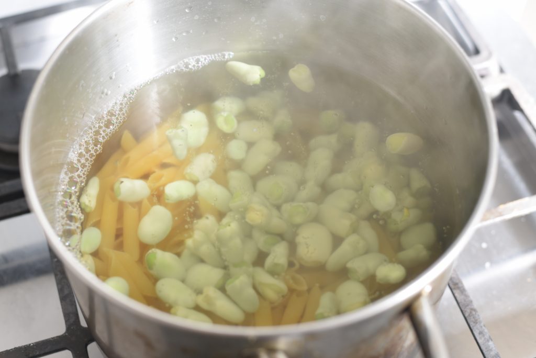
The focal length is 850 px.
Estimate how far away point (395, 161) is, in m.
0.515
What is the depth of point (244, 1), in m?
0.536
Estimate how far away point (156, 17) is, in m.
0.517
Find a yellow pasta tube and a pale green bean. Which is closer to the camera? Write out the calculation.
Yellow pasta tube: pixel (108, 221), depth ~ 47.4 cm
Pale green bean: pixel (220, 305), depth ~ 42.3 cm
Comparison: 42.3 < 47.4
Answer: pale green bean
